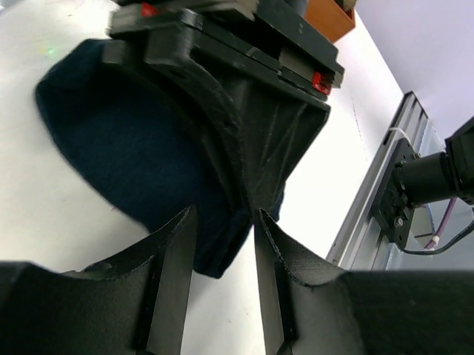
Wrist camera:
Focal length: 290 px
Is the plain navy sock at (119, 148) left or right of the gripper, and by how much, in m?
left 0.067
How far is it, along the gripper's heading, from the fingertips to the plain navy sock at (119, 148), in m?
0.046
